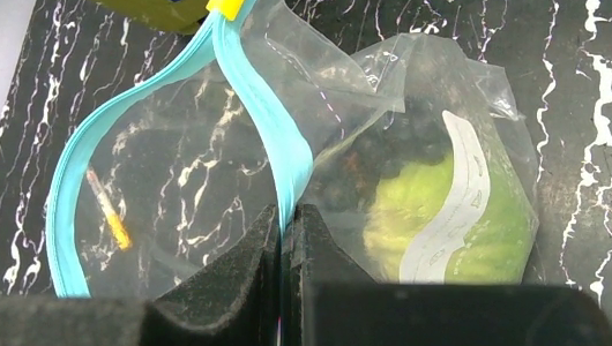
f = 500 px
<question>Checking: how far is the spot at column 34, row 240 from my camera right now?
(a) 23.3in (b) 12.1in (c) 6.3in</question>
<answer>a</answer>
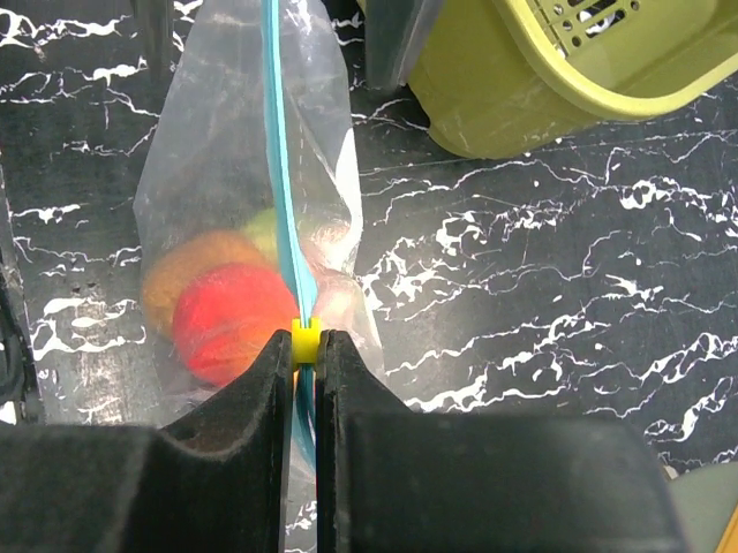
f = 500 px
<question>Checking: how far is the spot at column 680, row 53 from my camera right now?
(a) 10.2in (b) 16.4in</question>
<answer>b</answer>
